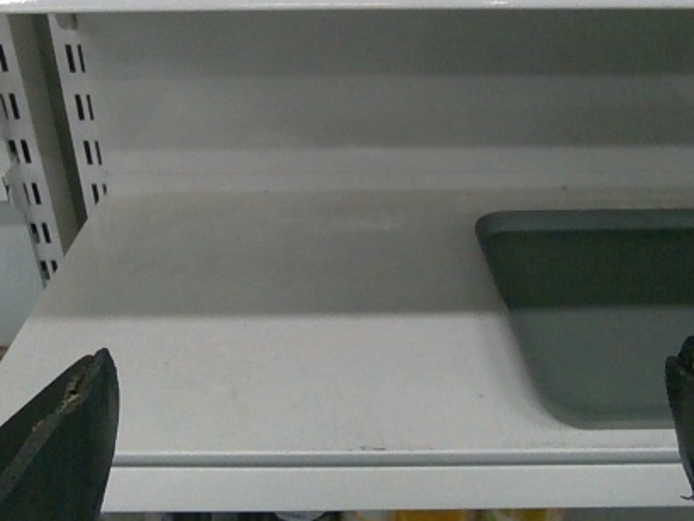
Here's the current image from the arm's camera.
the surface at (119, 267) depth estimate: 57.8 cm
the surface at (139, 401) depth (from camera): 44.5 cm
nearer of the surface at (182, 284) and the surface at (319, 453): the surface at (319, 453)
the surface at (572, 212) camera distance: 63.9 cm
